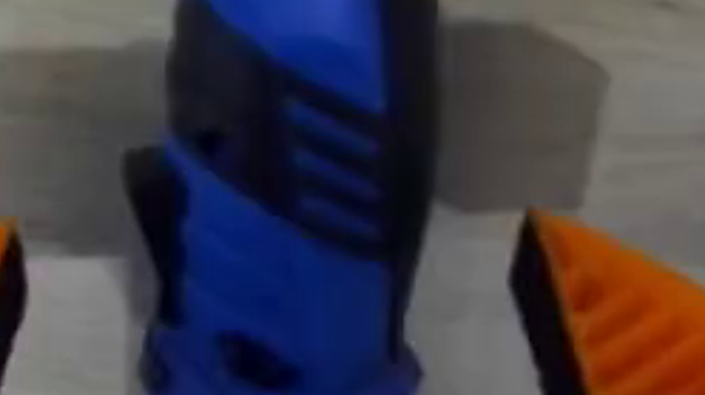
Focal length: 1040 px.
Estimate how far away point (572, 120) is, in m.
0.209
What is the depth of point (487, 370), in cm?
24.4
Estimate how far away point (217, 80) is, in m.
0.167
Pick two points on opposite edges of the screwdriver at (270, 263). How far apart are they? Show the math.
True size: about 4.8 cm
Edge pixels: (152, 261), (417, 266)
Size in pixels = sqrt((417 - 152)^2 + (266 - 261)^2) = 265 px
